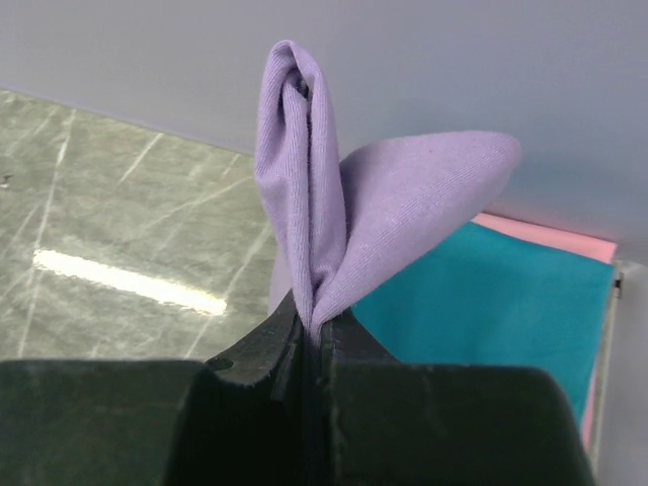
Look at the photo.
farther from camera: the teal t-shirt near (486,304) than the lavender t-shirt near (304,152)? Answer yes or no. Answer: yes
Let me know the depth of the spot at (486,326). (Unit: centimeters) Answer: 34.4 centimeters
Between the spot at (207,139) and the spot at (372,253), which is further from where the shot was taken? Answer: the spot at (207,139)
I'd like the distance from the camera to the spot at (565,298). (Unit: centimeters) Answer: 35.2 centimeters
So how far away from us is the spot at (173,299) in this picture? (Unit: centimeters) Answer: 36.7 centimeters
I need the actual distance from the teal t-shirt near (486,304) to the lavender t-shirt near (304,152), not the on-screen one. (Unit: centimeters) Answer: 28.9 centimeters
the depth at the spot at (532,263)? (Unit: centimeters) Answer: 35.7 centimeters
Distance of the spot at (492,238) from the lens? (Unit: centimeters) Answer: 36.1 centimeters
